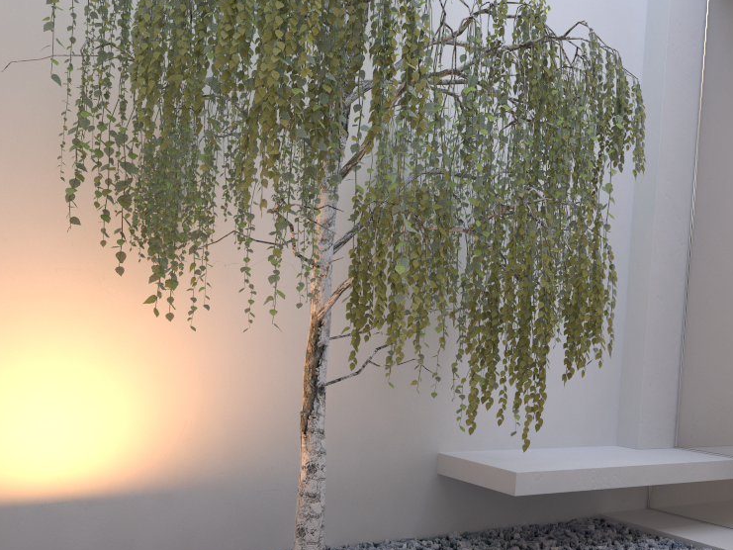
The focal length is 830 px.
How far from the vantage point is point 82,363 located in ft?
11.4

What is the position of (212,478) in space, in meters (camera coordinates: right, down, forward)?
(-0.61, 0.85, 3.64)

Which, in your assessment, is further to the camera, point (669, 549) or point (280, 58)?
point (669, 549)

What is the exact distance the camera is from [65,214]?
3484 millimetres

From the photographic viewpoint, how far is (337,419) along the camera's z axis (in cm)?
387

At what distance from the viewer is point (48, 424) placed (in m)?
3.42

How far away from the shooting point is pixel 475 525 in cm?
413

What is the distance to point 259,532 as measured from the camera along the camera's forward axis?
3701mm

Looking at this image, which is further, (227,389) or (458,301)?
(458,301)

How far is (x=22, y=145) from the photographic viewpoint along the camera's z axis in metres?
3.44

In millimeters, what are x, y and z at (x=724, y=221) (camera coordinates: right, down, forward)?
(1933, -322, 4352)

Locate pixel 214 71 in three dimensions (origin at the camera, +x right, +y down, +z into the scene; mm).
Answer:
(-391, -525, 2427)

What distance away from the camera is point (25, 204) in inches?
135

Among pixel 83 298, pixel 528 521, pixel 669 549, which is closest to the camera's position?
pixel 83 298

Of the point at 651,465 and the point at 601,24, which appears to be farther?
the point at 601,24

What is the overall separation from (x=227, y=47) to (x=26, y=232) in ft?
4.65

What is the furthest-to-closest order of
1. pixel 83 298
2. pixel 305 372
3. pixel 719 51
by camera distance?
pixel 719 51, pixel 83 298, pixel 305 372

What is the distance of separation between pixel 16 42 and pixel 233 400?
151 cm

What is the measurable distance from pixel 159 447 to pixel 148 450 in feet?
0.13

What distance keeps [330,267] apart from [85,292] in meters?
0.92

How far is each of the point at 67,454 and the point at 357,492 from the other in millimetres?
1184

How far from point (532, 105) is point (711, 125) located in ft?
6.95

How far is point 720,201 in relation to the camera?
440cm
